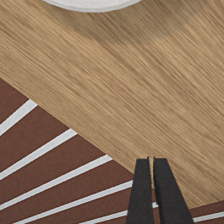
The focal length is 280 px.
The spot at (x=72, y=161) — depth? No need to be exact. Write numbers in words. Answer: Three hundred seventy-four millimetres.
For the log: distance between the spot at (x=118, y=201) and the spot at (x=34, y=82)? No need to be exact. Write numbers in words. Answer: Two hundred thirty millimetres.
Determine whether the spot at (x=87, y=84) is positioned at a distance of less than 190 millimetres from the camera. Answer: No.
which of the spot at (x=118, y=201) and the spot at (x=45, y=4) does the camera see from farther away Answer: The spot at (x=118, y=201).
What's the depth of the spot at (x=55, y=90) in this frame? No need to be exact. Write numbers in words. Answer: Two hundred eighty-five millimetres.
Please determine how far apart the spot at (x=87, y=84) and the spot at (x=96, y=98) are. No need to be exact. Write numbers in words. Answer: Eighteen millimetres.
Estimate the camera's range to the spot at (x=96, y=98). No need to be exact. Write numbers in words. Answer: Two hundred seventy-nine millimetres.
